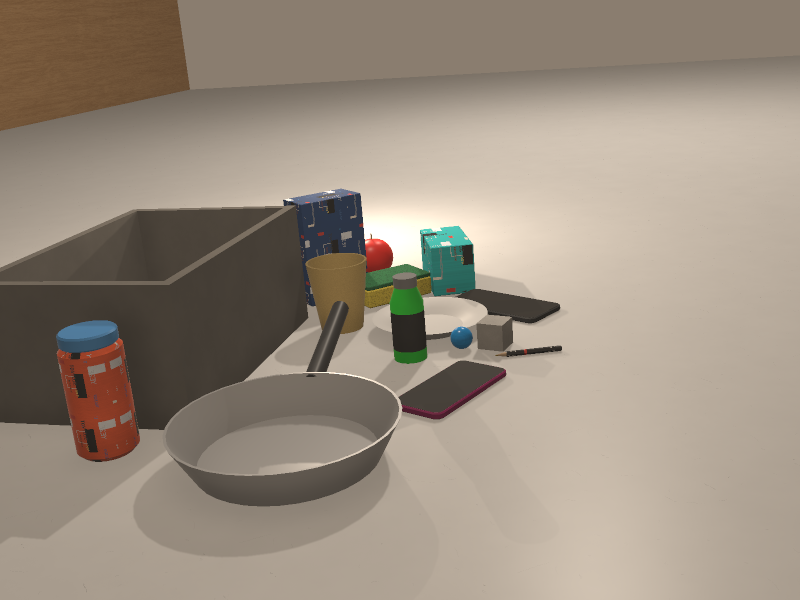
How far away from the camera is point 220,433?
1.00 meters

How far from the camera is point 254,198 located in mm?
2305

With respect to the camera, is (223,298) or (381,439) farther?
(223,298)

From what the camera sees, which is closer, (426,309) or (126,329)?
(126,329)

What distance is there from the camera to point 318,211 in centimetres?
139.6

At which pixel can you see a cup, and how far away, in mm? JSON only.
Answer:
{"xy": [339, 286], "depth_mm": 1266}

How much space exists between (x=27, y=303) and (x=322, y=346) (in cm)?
33.3

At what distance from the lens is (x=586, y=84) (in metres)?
4.39

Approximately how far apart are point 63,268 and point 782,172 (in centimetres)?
161.1

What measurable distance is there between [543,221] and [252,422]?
3.196 ft

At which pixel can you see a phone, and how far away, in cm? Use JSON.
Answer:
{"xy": [450, 389], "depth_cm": 106.2}

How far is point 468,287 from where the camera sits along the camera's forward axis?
1.43 metres

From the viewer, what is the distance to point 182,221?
1.36m

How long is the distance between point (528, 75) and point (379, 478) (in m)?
4.52

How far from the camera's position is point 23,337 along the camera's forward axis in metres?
1.04

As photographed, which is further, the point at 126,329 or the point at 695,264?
the point at 695,264

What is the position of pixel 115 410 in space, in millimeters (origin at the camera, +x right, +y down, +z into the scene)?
(-294, 114, 959)

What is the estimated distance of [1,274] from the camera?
1089 mm

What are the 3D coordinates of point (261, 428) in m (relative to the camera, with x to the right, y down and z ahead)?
(-0.151, 0.140, 1.012)
